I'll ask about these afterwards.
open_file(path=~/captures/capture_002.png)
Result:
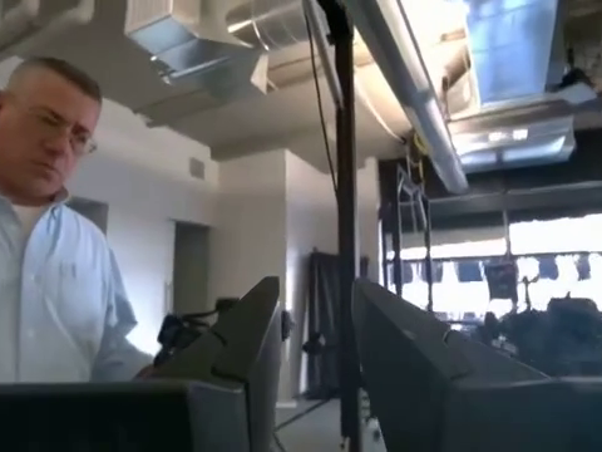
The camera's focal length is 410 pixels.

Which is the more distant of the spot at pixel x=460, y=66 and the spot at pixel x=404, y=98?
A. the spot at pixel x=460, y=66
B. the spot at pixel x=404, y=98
A. the spot at pixel x=460, y=66
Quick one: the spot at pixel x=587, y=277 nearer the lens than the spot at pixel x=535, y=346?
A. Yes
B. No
B. No
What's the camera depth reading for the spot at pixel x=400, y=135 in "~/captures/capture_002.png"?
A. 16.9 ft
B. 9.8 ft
A. 16.9 ft
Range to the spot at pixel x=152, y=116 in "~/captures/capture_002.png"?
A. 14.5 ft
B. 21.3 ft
A. 14.5 ft
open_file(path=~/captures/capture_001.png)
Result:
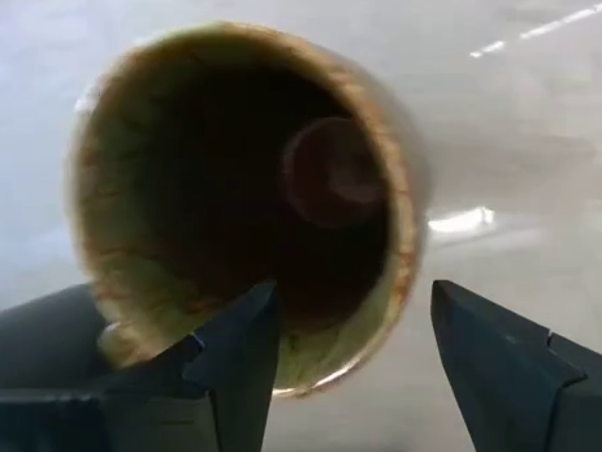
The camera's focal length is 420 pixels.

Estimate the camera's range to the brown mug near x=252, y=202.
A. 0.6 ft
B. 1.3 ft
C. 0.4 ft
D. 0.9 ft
A. 0.6 ft
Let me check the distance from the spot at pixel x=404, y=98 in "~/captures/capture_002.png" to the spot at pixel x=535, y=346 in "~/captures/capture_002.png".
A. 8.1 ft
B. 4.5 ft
A. 8.1 ft
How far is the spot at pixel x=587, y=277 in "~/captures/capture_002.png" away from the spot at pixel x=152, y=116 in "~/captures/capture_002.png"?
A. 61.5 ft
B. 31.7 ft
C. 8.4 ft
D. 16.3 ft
D. 16.3 ft
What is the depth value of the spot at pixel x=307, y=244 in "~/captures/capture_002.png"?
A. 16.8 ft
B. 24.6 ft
A. 16.8 ft
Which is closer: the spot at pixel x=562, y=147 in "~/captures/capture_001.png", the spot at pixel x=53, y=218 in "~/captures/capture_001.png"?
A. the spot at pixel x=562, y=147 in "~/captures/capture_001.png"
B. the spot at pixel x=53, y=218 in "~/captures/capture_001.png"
A. the spot at pixel x=562, y=147 in "~/captures/capture_001.png"
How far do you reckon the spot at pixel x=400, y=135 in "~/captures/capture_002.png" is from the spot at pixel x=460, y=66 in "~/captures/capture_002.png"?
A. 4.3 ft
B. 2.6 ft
A. 4.3 ft
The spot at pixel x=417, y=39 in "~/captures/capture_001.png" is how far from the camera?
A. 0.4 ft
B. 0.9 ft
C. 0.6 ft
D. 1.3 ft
C. 0.6 ft
